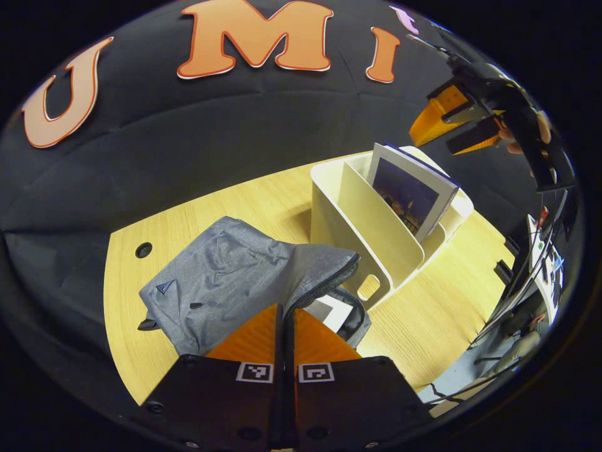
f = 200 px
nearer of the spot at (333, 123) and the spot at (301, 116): the spot at (301, 116)
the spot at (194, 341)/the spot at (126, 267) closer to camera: the spot at (194, 341)
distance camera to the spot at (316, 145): 63.9 centimeters
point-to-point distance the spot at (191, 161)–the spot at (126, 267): 37.6 centimeters
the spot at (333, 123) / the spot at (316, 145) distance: 10.6 centimeters
